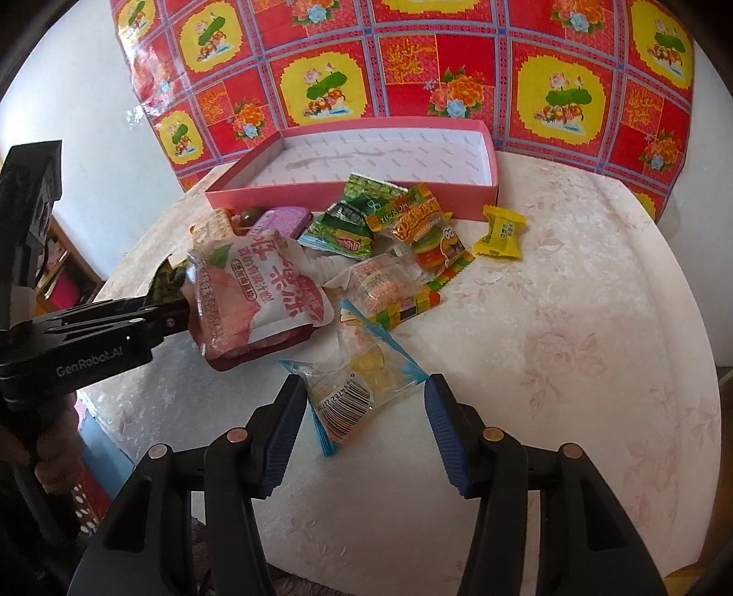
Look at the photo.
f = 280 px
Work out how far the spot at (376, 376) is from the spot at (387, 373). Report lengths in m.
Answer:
0.005
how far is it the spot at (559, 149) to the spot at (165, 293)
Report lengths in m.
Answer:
0.422
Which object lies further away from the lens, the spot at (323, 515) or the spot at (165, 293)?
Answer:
spot at (165, 293)
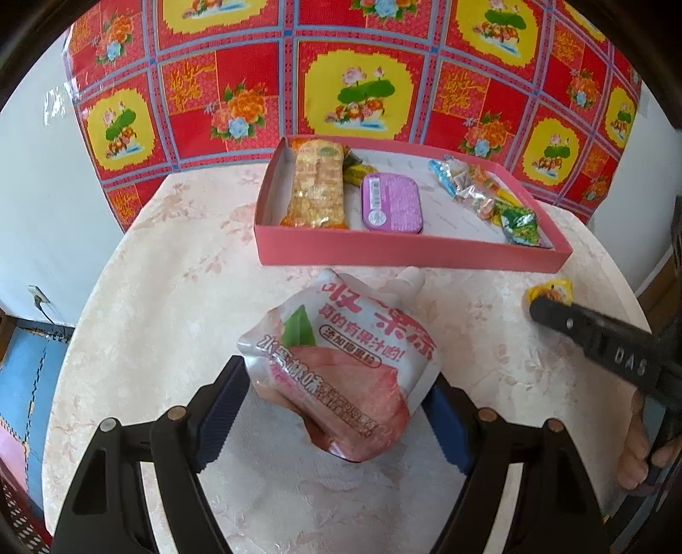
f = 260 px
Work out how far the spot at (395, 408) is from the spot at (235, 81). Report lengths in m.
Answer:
0.302
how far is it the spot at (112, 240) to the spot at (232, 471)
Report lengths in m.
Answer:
0.443
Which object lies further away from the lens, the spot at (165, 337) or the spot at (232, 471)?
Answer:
spot at (165, 337)
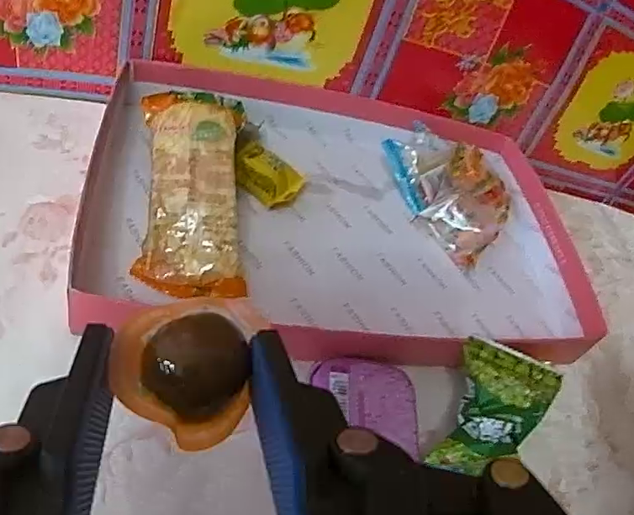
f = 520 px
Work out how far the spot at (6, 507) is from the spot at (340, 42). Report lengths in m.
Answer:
0.292
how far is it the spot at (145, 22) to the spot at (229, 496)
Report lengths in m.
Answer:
0.246
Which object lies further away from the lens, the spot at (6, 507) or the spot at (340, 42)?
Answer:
spot at (340, 42)
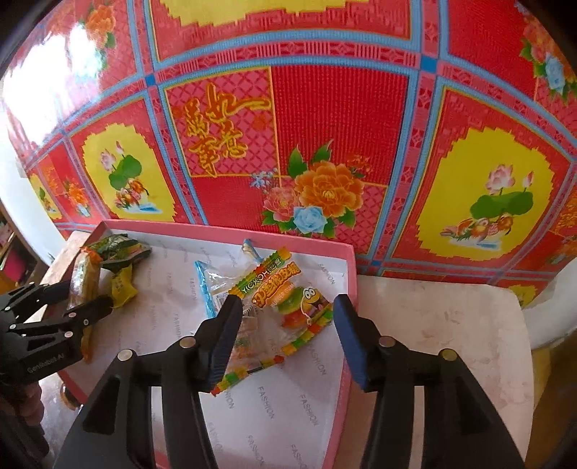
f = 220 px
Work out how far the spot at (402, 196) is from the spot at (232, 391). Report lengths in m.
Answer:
0.161
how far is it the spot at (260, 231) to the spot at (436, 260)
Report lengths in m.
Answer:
0.144
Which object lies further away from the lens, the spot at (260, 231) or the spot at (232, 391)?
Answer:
spot at (260, 231)
